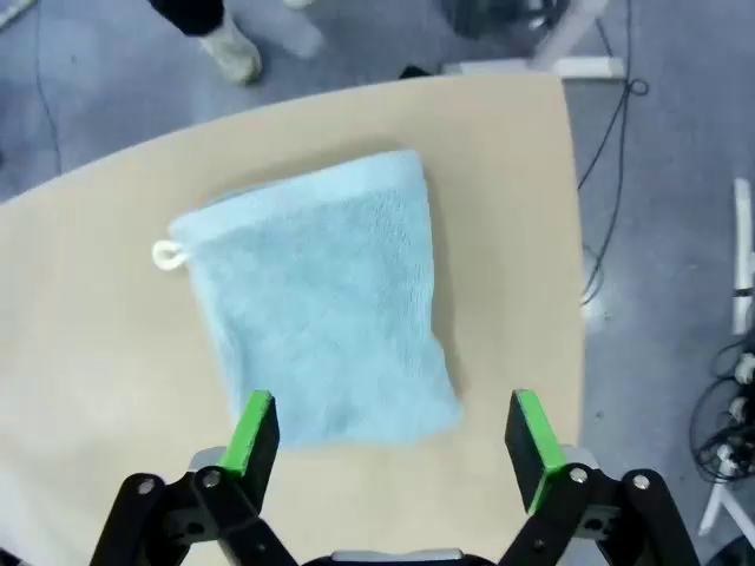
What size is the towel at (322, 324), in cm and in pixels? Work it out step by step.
Physical span ≈ 17.8 cm
Edge pixels: (281, 180), (356, 440)
Apparent span = √((356 - 281)² + (440 - 180)²) = 271 px
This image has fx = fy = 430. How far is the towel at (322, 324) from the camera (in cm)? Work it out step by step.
Distance = focal length · physical span / apparent span = 430 · 17.8 / 271 = 28.2 cm
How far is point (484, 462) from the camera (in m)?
0.304
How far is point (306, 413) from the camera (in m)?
0.284
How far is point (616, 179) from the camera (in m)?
1.062
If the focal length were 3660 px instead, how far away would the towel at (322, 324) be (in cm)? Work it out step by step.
Distance = focal length · physical span / apparent span = 3660 · 17.8 / 271 = 240.4 cm
